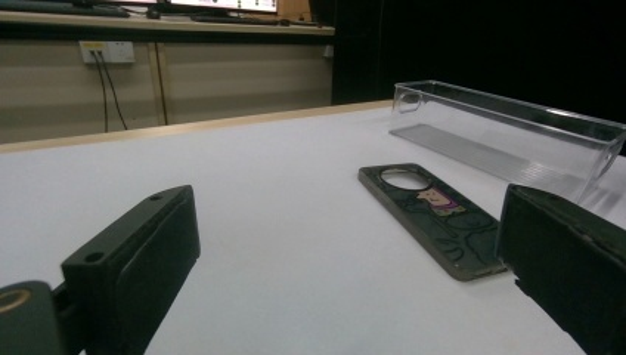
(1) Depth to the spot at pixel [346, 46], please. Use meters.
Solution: 1.411 meters
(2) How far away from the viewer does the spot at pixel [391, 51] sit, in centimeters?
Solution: 145.0 centimeters
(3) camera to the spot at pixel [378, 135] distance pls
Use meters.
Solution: 0.468 meters
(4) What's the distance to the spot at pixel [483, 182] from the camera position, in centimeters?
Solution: 35.9 centimeters
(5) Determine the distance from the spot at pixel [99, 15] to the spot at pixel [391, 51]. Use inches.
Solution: 48.0 inches
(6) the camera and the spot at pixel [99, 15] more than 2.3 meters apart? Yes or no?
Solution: No
